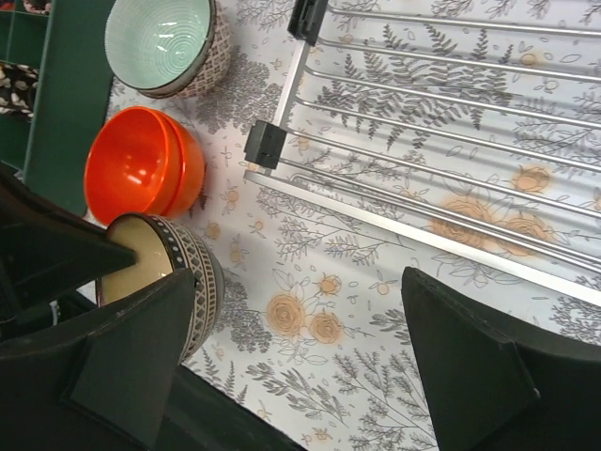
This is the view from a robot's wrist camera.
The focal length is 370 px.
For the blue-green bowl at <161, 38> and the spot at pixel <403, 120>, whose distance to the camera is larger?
The blue-green bowl at <161, 38>

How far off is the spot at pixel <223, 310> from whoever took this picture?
0.38 meters

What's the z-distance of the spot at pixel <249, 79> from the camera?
0.36 meters

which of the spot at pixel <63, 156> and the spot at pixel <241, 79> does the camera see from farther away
The spot at pixel <63, 156>

